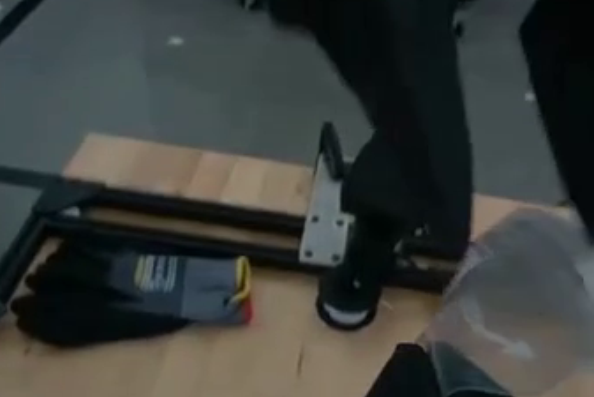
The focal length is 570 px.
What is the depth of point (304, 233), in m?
0.663
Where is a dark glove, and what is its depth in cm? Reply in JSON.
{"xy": [118, 295], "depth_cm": 57.2}
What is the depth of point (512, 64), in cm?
267.1
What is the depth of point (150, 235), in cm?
62.9
